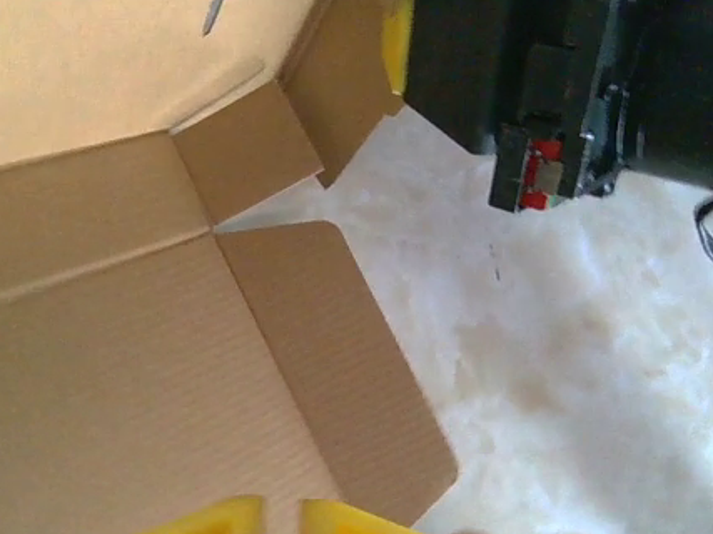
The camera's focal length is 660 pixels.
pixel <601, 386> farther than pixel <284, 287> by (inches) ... 3.0
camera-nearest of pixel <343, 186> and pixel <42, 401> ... pixel <42, 401>
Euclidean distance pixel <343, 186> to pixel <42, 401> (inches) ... 6.9
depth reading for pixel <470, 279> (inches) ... 13.7
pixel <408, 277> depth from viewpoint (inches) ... 12.9
